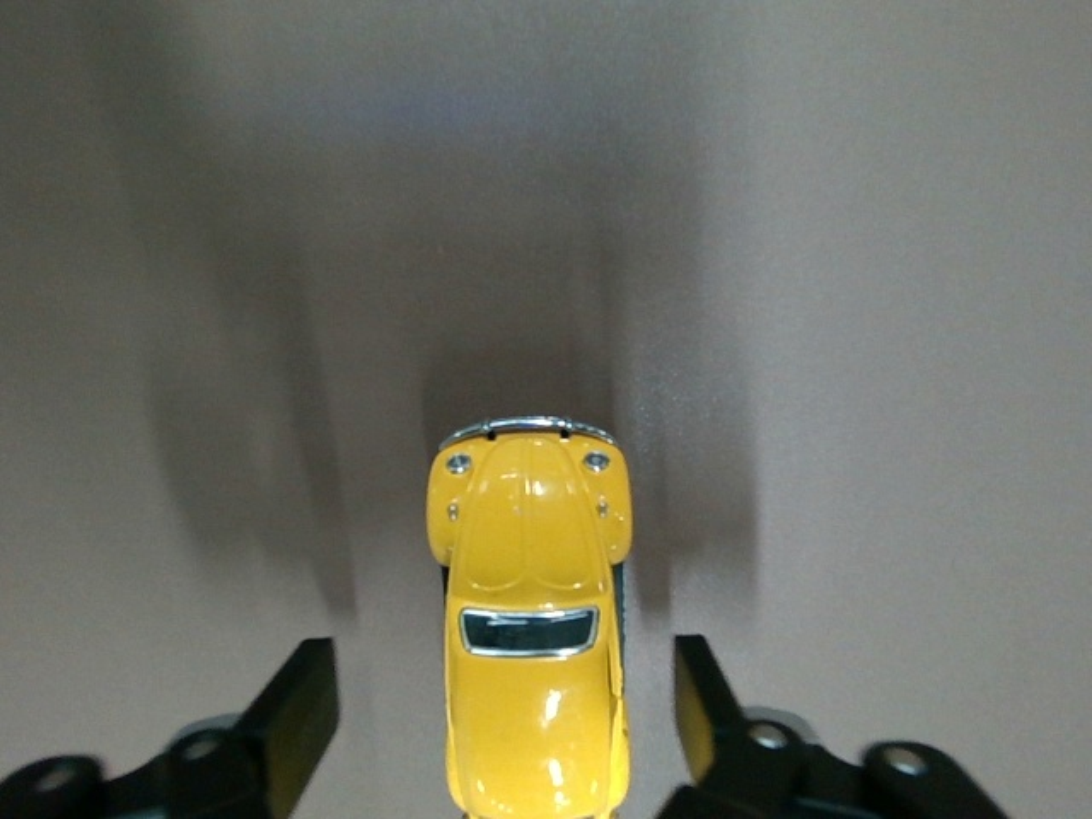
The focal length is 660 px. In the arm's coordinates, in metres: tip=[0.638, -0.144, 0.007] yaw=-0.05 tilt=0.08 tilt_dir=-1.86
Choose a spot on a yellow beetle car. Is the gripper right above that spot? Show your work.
Yellow beetle car: at (533, 633)
Where the gripper would land: (506, 652)
Error right in the picture ≈ 0.008 m
Error up in the picture ≈ 0.025 m
Picture right, in the arm's axes = (cos(yaw), sin(yaw)) = (cos(-0.05), sin(-0.05)) = (0.999, -0.050)
Picture up, in the arm's axes = (-sin(yaw), cos(yaw)) = (0.050, 0.999)
Move = error right * picture right + error up * picture up = 0.008 * (0.999, -0.050) + 0.025 * (0.050, 0.999) = (0.009, 0.025) m
New position = tip + move = (0.638, -0.144) + (0.009, 0.025) = (0.647, -0.119) m
Length of the move = sqrt(0.009^2 + 0.025^2) = 0.027 m
Lined up (within 0.02 m)? 0.027 >= 0.02, so no
